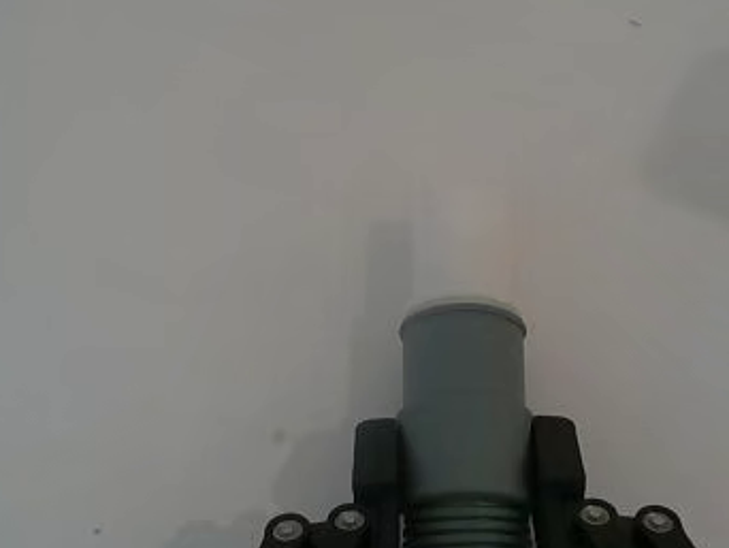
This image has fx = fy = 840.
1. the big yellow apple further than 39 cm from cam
I can't find the big yellow apple in this picture.
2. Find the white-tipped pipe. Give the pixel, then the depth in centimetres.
(463,369), 16.7 cm
